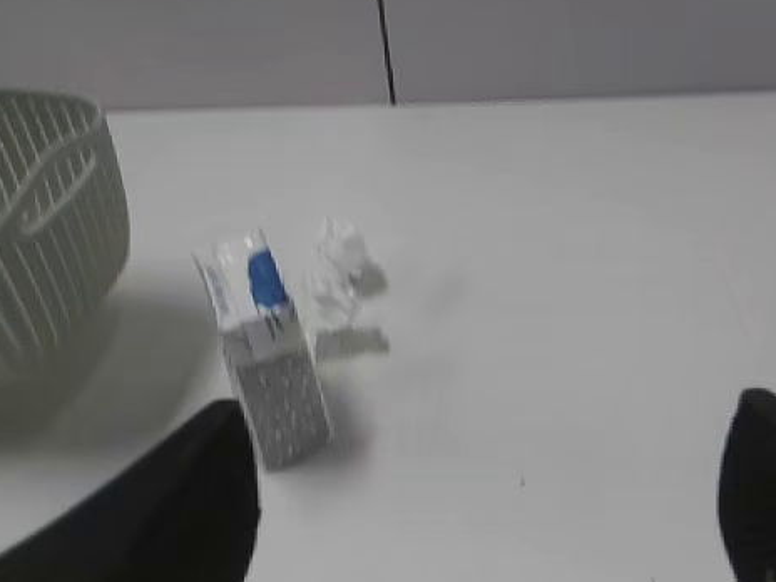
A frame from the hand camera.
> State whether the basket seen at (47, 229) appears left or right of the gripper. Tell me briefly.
Hmm, left.
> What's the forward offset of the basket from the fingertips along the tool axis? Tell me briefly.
About 27.0 centimetres, forward only.
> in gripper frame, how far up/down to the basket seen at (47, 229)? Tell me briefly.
Shift 6.0 centimetres down.
